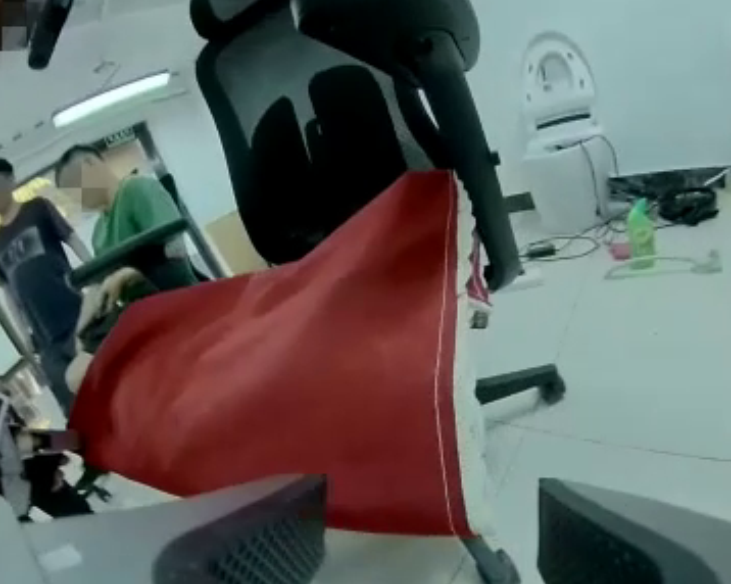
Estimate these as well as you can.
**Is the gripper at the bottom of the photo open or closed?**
The gripper is open, with a clear gap between its two jaws.

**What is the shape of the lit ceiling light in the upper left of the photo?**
The ceiling light is a long, narrow rectangle.

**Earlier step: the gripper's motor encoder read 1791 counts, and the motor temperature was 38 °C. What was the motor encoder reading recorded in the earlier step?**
1791 counts

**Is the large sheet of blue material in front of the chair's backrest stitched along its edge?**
The large sheet of material is red rather than blue, and it does have a line of stitching along its edge.

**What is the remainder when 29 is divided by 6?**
The remainder when 29 is divided by 6 is 5.

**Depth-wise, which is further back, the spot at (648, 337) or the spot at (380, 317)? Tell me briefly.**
That would be the spot at (648, 337).

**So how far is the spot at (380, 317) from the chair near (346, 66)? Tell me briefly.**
approx 19.3 inches

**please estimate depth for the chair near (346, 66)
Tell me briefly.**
That's 18.4 inches.

